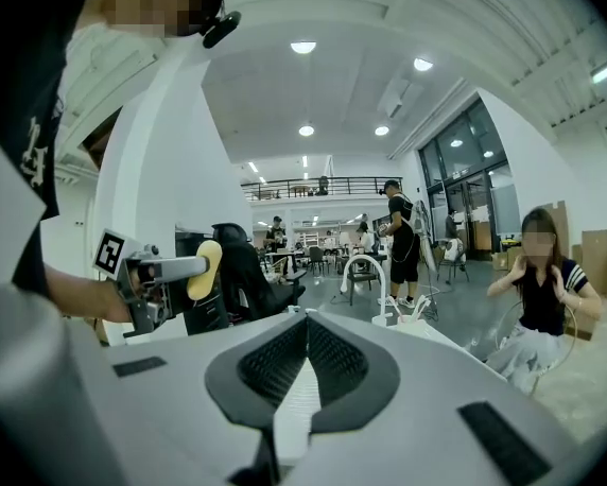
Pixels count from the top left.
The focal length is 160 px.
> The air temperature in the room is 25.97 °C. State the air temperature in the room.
The air temperature in the room is 25.97 °C.
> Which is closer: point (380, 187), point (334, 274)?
point (334, 274)
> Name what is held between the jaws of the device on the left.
A yellow, rounded object
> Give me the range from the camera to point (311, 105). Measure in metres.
~4.62 meters
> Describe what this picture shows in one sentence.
A wide-angle view from a gripper shows a bright indoor workspace with several people, chairs and tables, and another handheld gripper device on the left.
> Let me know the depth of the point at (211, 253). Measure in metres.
~0.23 meters
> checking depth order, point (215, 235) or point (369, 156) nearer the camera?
point (215, 235)
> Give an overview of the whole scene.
The camera looks out over a gripper with dark textured pads into a large white room with round ceiling lights and an upper level behind a railing. A person in dark clothing stands in the middle distance, a long-haired person in a dark top and light skirt sits on the right, and more people are further back. On the left, someone's arm is next to a gripper device with a black-and-white square marker, near a black office chair.
